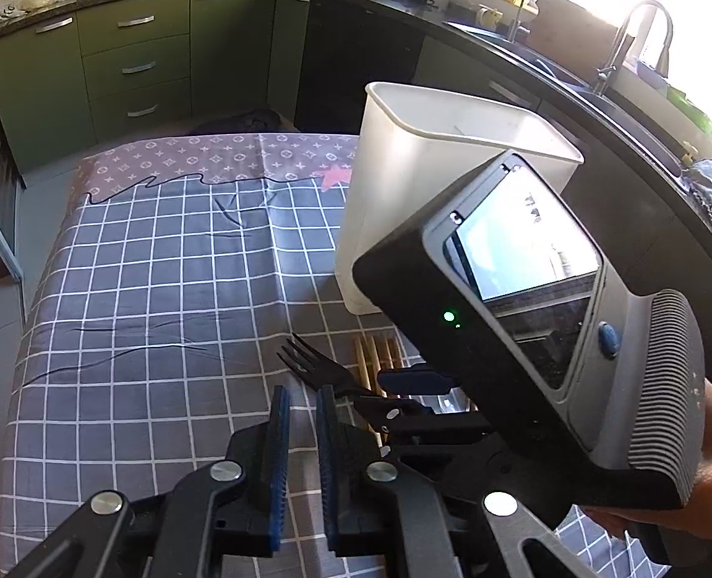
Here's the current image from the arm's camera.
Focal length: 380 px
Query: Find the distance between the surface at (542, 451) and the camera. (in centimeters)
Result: 8.7 centimeters
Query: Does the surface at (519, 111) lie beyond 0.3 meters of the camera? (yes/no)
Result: No
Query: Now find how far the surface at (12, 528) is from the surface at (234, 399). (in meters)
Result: 0.180 meters
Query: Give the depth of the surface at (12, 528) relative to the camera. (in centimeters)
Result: 12.3 centimeters
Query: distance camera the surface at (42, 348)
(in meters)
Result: 0.203 meters
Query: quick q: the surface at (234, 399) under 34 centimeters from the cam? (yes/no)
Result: Yes
